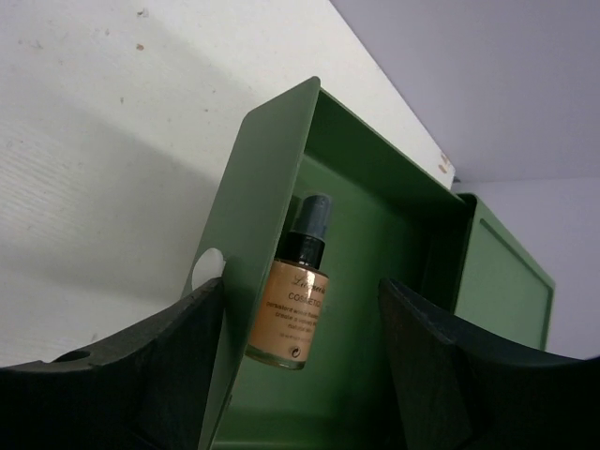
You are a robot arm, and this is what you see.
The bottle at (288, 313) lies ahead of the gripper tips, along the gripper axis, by 0.010 metres.
